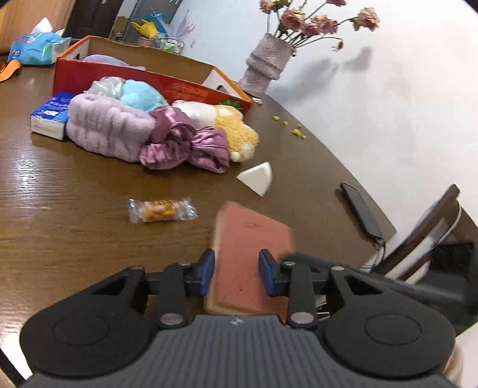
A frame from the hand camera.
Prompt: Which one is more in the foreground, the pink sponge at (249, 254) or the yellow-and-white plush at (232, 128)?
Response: pink sponge

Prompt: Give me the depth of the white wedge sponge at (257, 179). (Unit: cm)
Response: 29.5

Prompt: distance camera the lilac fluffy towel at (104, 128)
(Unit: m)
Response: 0.183

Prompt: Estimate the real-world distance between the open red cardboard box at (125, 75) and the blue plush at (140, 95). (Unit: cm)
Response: 5.8

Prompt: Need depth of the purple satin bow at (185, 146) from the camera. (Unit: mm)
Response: 241

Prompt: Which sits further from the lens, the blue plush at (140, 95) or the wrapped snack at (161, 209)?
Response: blue plush

